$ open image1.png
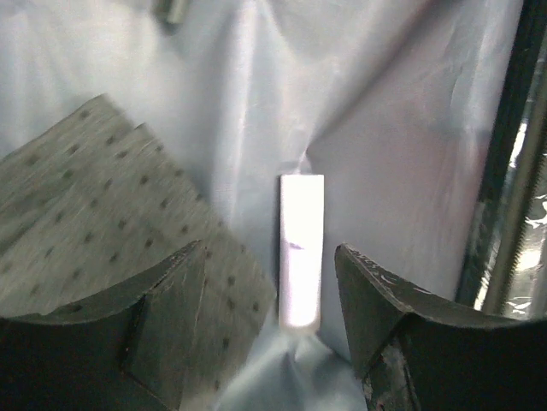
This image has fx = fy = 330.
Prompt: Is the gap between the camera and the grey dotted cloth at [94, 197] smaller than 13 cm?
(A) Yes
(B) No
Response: B

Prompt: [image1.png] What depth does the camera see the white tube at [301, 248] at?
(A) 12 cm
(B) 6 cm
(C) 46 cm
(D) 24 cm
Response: D

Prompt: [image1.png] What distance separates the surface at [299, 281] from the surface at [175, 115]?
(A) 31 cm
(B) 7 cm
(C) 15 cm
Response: C

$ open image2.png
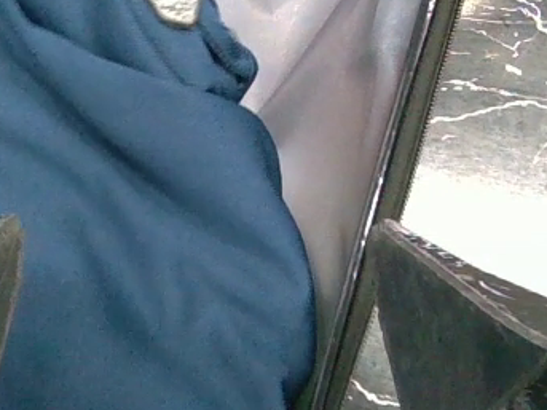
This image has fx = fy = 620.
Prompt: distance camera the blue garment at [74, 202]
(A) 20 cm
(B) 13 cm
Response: A

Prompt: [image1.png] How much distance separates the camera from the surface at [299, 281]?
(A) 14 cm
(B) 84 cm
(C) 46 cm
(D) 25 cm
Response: D

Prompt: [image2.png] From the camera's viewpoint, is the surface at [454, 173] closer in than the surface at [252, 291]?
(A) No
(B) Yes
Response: A

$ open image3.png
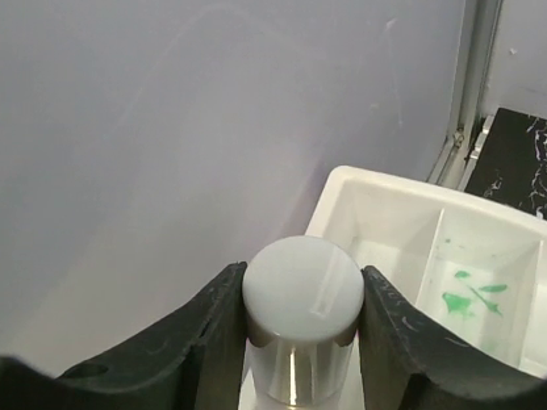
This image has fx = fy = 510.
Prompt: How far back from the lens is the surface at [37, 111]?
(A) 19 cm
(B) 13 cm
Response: B

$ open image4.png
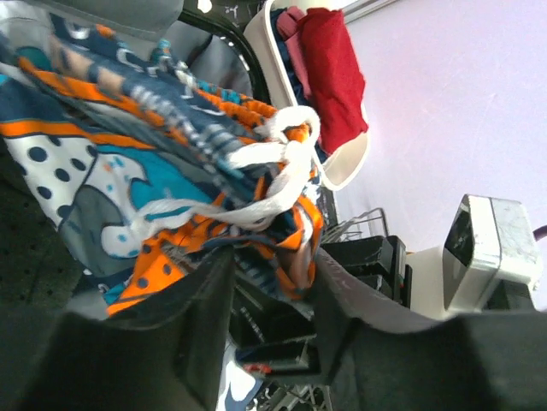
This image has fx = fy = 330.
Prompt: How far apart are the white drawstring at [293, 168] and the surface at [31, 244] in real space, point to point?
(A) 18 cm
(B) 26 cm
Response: B

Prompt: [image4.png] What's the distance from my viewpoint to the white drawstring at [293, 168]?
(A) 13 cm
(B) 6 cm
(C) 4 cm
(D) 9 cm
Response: A

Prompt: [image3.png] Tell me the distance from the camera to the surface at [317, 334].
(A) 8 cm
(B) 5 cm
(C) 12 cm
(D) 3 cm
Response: C

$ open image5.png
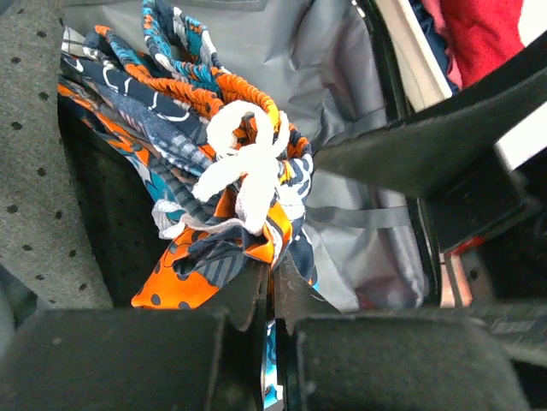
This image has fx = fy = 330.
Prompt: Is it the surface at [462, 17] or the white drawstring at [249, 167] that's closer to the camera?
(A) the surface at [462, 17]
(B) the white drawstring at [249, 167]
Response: B

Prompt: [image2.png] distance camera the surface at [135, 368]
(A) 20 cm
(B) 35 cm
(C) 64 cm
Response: A

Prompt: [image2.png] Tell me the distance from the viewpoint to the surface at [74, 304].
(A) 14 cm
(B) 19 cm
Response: B

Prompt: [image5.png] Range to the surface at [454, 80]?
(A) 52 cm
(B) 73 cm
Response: A

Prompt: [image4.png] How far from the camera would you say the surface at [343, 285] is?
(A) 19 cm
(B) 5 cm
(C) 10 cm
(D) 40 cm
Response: C

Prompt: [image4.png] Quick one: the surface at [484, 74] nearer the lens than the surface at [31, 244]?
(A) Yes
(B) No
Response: B

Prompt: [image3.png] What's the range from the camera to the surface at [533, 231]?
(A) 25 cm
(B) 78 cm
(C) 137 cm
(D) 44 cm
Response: A

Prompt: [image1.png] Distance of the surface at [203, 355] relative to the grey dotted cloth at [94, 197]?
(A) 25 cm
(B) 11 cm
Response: B

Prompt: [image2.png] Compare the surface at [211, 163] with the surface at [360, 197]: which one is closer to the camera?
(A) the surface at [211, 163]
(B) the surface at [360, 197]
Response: A

